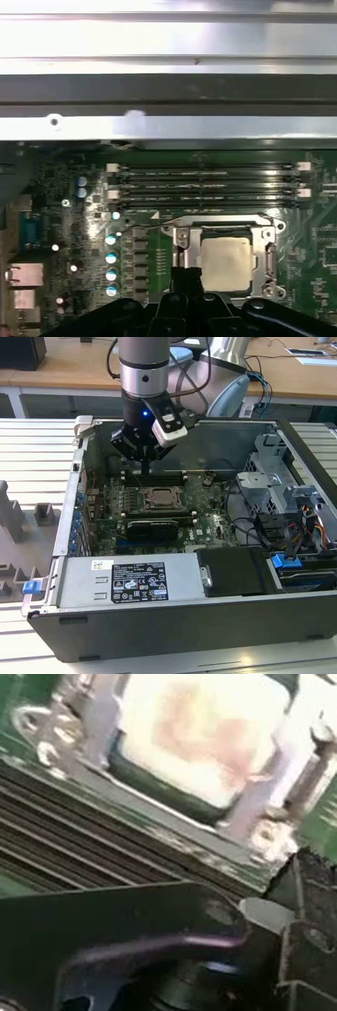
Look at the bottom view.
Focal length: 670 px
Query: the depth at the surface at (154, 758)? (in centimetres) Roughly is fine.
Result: 21 cm
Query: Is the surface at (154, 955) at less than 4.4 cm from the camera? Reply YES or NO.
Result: NO
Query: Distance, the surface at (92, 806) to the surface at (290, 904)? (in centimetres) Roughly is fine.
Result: 11 cm
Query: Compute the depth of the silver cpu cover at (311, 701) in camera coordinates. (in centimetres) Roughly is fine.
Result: 20 cm
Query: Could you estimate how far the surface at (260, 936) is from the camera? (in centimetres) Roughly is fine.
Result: 12 cm
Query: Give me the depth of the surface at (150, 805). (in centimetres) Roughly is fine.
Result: 22 cm
